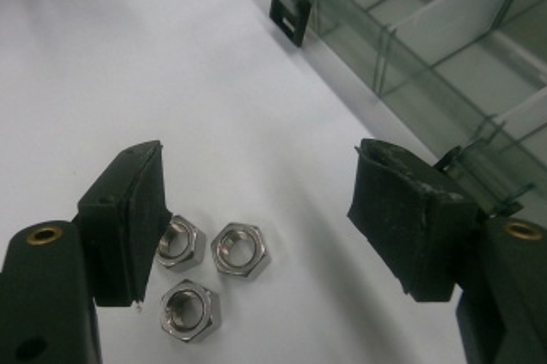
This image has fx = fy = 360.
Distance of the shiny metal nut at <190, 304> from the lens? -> 138 mm
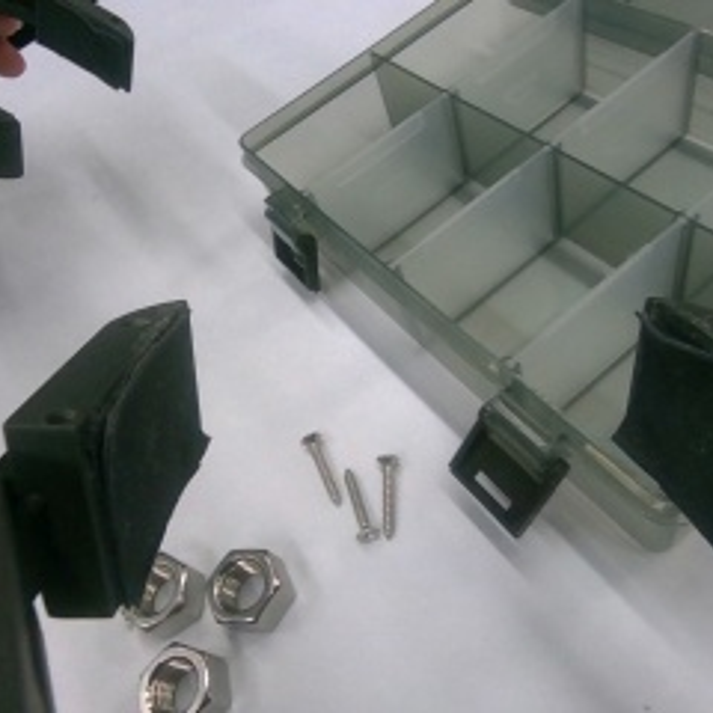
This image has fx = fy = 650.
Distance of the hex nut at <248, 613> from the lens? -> 170 mm
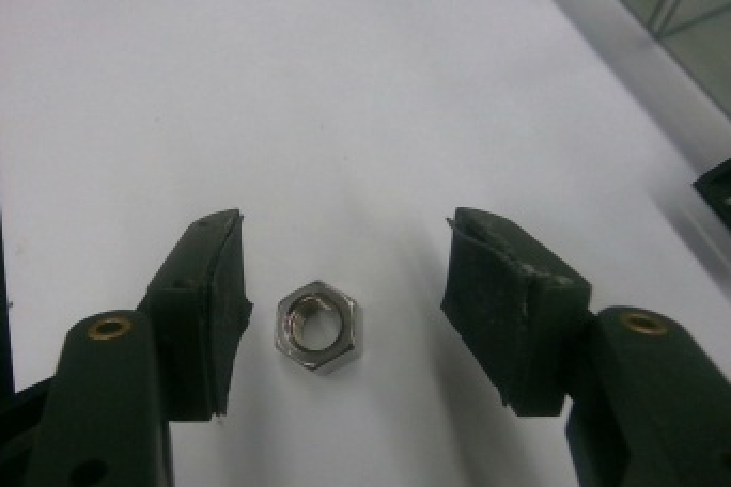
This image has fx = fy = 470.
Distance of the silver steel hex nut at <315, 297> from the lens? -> 118 mm
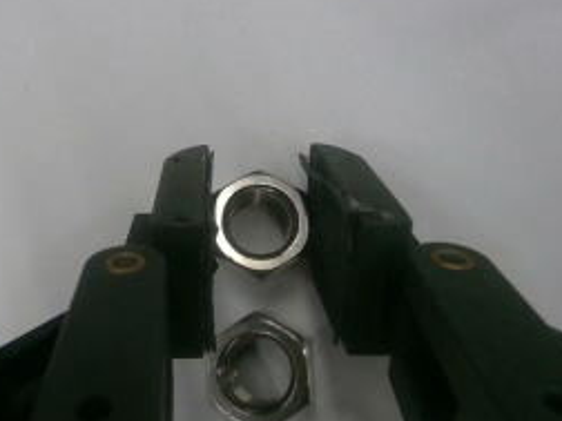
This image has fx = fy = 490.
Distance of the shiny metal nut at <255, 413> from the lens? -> 89 mm
